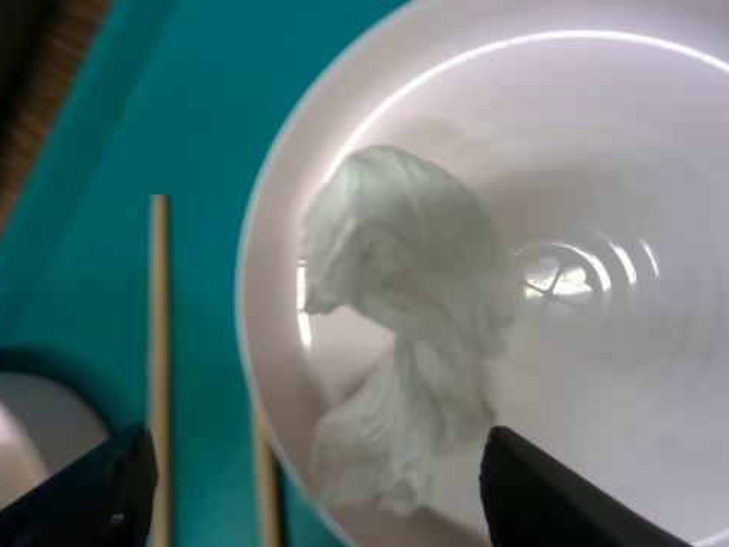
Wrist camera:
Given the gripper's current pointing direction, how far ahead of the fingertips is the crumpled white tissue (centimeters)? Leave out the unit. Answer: 6.5
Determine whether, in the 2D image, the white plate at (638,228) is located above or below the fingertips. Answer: above
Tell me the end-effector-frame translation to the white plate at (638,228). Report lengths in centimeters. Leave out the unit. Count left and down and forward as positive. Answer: (-9.4, -2.3, 6.5)
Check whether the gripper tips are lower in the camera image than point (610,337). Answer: yes
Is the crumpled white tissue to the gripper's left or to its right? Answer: right
